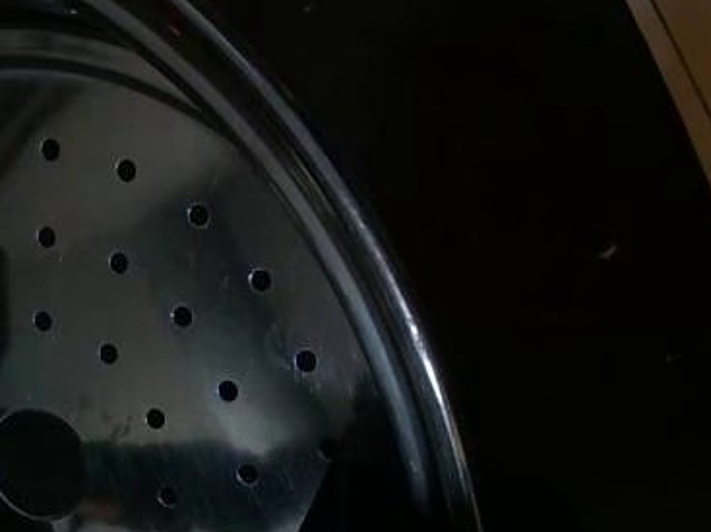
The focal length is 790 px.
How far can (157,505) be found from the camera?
0.170 meters

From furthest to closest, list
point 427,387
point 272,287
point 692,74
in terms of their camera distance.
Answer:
point 692,74 → point 272,287 → point 427,387

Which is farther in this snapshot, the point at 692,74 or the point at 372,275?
the point at 692,74

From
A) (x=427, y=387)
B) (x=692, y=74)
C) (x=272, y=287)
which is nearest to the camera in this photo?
(x=427, y=387)

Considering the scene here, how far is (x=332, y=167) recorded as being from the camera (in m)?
0.092

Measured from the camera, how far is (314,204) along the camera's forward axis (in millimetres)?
92

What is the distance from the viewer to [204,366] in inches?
6.39

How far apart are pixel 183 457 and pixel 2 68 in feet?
0.294

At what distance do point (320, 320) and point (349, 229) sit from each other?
59mm

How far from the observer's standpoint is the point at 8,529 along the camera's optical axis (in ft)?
0.608

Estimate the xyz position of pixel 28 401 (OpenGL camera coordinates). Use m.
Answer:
(-0.077, -0.032, -0.180)

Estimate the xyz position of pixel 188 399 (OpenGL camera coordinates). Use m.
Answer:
(-0.036, -0.029, -0.164)

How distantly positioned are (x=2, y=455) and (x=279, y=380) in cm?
7.8

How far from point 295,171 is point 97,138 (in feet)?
0.279

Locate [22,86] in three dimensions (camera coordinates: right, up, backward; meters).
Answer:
(-0.069, 0.037, -0.162)

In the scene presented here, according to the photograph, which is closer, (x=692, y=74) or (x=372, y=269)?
(x=372, y=269)

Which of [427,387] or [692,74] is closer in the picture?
[427,387]

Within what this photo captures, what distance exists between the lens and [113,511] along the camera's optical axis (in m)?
0.175

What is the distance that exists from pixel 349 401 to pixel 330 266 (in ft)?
0.203

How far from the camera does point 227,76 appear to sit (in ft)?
0.306

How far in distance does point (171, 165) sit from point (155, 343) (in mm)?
39

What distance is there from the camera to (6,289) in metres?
0.178

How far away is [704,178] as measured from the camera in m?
0.573
